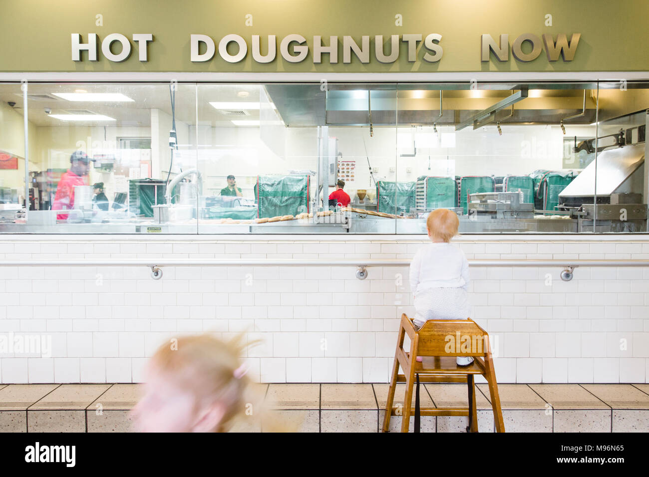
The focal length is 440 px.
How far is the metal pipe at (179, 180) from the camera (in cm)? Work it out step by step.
Opposite edges: (166, 187), (202, 187)
Physical size ~ 28.7 cm
Size in the image = 202 - 166 = 36 px
Depth = focal length * physical size / size in the image = 440 * 28.7 / 36 = 350.8 cm
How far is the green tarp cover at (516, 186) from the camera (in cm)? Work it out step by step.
Opposite edges: (502, 189), (533, 189)
Physical size ~ 26.6 cm
Size in the image = 533 - 502 = 31 px
Depth = focal length * physical size / size in the image = 440 * 26.6 / 31 = 377.5 cm
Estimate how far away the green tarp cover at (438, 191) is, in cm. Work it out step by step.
Opposite edges: (415, 192), (457, 192)
Physical size ~ 35.8 cm
Size in the image = 457 - 415 = 42 px
Depth = focal length * physical size / size in the image = 440 * 35.8 / 42 = 375.0 cm
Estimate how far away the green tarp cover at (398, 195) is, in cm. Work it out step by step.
Opposite edges: (376, 197), (415, 197)
Physical size ~ 32.3 cm
Size in the image = 415 - 376 = 39 px
Depth = focal length * physical size / size in the image = 440 * 32.3 / 39 = 364.4 cm
